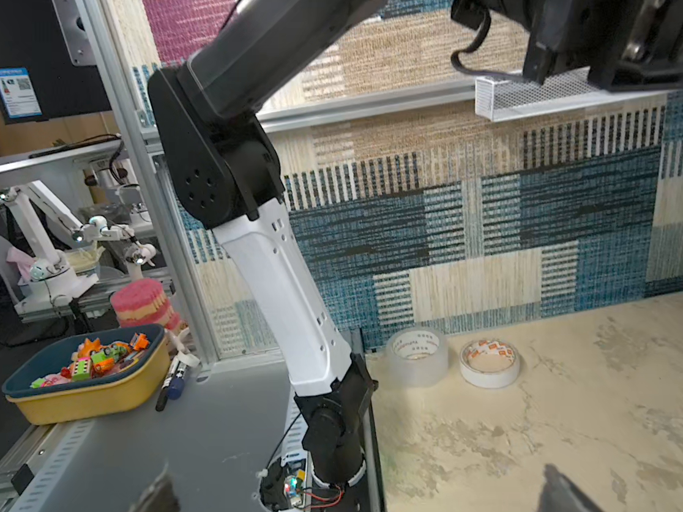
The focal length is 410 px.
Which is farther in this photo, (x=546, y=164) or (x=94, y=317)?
(x=94, y=317)

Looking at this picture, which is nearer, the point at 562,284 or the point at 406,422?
the point at 406,422

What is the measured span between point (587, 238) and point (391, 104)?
0.443m

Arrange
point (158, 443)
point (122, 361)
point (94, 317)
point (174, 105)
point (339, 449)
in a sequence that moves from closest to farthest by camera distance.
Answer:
point (174, 105) → point (339, 449) → point (158, 443) → point (122, 361) → point (94, 317)

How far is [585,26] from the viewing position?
7.46 inches

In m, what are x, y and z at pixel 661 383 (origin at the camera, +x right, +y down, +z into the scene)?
(0.443, 0.166, 0.548)

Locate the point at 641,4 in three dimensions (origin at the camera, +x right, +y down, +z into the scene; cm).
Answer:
(13.1, -10.3, 17.7)

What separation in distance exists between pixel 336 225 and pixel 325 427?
37.8cm

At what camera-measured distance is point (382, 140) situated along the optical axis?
0.701 m

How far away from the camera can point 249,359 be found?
31.25 inches

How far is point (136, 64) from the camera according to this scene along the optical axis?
653mm

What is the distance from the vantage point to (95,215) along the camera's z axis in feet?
3.827

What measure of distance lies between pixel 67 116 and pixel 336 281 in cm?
54.3

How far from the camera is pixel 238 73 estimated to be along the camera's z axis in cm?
33.4

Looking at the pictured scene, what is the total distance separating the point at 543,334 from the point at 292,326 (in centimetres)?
48.3

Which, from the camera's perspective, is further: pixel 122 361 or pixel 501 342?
pixel 122 361

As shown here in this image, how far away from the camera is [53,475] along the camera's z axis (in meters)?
0.619

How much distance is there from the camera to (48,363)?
78.6 cm

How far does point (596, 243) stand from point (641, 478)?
0.439 meters

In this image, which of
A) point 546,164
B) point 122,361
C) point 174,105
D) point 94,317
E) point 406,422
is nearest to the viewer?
point 174,105

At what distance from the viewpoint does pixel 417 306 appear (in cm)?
80.8

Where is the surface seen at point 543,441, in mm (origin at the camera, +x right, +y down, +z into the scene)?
(255, 219, 506)

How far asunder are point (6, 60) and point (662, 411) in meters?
1.051
